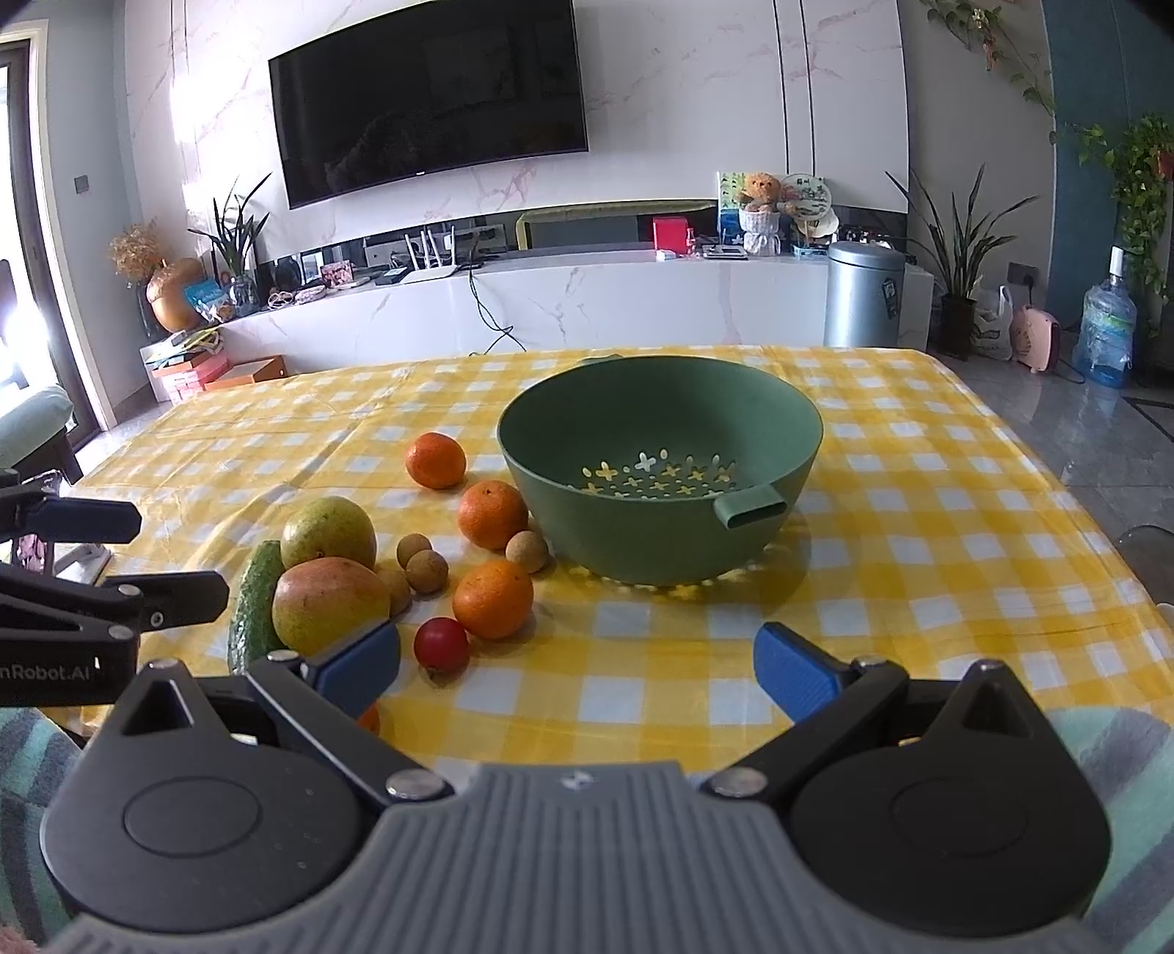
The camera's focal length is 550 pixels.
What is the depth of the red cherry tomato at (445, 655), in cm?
28.8
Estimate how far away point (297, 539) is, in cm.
29.6
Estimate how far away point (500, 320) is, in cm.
181.9
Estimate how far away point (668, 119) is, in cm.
157.2
